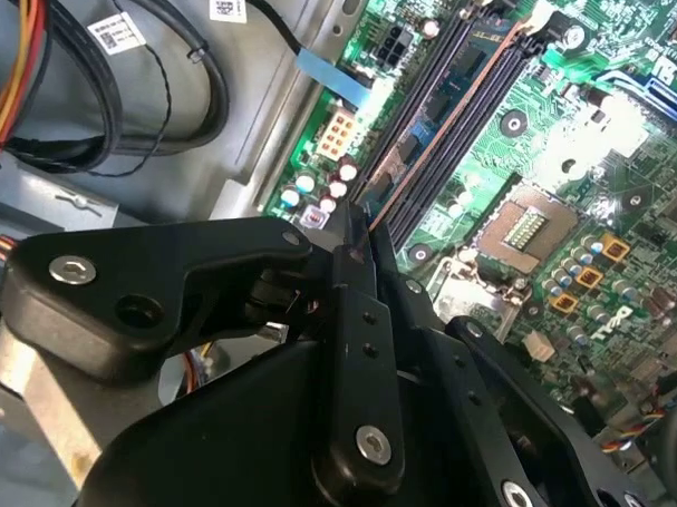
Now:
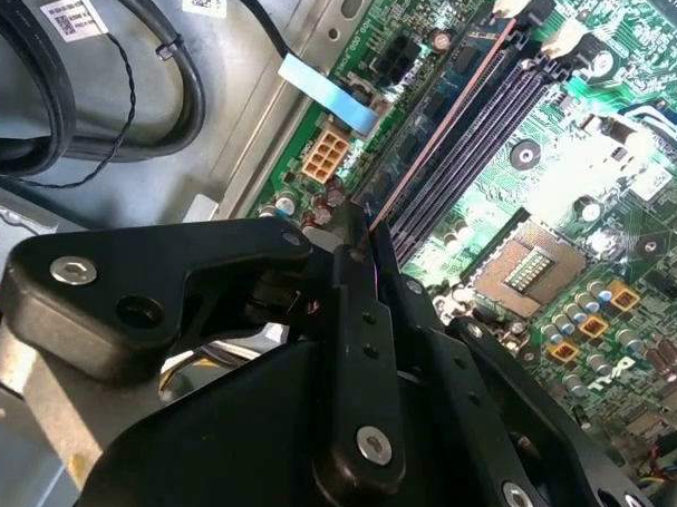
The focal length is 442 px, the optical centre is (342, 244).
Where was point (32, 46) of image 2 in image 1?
[90, 59]
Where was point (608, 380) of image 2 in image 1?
[609, 329]
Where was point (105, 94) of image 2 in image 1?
[145, 96]
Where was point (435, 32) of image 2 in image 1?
[425, 21]
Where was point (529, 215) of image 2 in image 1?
[521, 178]
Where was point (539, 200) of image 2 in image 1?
[529, 163]
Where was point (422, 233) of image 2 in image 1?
[426, 200]
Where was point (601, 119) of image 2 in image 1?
[578, 86]
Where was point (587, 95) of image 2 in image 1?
[564, 66]
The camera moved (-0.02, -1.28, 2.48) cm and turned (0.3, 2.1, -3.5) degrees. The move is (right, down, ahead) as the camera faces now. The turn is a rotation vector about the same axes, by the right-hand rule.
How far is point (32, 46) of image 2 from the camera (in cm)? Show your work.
Match in image 1: (90, 59)
Lens distortion: small
Corrected for the turn = (90, 59) rotated by (-0.3, -2.1, 3.5) degrees = (81, 42)
Shift in x = 81 - 32 = 49 px
Pixels from centre = 81 - 342 = -261 px
Depth = (focal length * move right - pixels from centre * move ahead) / shift = (442 * (-0.02) - (-261) * 2.48) / 49 = (-8.84 - (-647.28)) / 49 = 638.44 / 49 = 13.0 cm
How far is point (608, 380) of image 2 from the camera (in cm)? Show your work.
Match in image 1: (609, 329)
Lens distortion: small
Corrected for the turn = (609, 329) rotated by (-0.3, -2.1, 3.5) degrees = (582, 345)
Shift in y = 345 - 380 = -35 px
Pixels from centre = 345 - 244 = 101 px
Depth = (focal length * move down - pixels from centre * move ahead) / shift = (442 * (-1.28) - 101 * 2.48) / (-35) = (-565.76 - 250.48) / (-35) = -816.24 / (-35) = 23.3 cm
